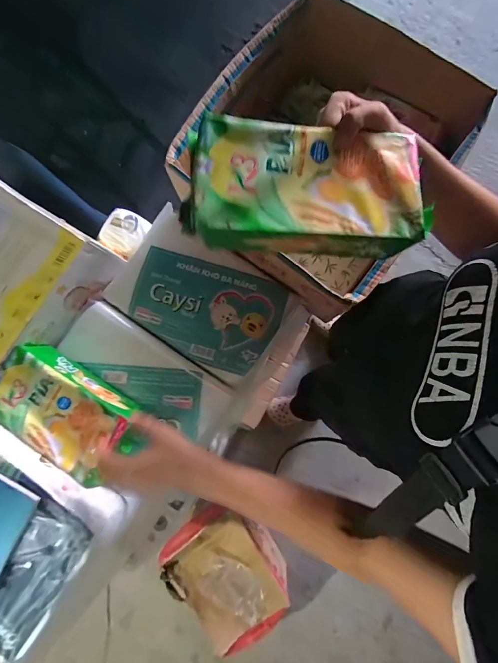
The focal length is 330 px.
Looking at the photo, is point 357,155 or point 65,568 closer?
point 357,155

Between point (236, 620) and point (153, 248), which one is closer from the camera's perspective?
point (153, 248)

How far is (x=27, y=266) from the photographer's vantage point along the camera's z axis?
1.512 feet

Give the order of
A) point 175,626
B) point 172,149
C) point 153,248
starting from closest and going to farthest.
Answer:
point 172,149 → point 153,248 → point 175,626

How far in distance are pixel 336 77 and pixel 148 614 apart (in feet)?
5.712

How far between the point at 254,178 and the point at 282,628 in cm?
161.8

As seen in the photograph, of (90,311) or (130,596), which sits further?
(130,596)

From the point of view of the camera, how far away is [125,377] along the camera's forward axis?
592 mm

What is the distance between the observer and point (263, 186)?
0.912 ft

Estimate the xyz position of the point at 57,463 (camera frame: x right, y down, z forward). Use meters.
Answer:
(-0.273, 0.186, 0.523)

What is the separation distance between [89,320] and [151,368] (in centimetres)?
13.2

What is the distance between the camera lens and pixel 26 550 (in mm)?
474

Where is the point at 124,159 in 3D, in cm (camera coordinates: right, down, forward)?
(-50.8, -71.4, 135.1)

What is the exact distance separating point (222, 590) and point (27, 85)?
5.553 feet

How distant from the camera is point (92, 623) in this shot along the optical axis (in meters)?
1.328

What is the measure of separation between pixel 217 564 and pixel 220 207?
3.927 ft

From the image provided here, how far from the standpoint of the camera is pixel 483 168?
55.37 inches

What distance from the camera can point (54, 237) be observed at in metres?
0.465

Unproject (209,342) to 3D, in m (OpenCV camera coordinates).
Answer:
(-0.068, 0.017, 0.601)

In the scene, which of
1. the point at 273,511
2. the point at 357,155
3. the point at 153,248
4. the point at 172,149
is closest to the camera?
the point at 357,155

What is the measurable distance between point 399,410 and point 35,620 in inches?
21.85

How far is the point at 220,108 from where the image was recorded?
55.7 centimetres

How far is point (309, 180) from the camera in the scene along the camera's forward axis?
28.4 cm
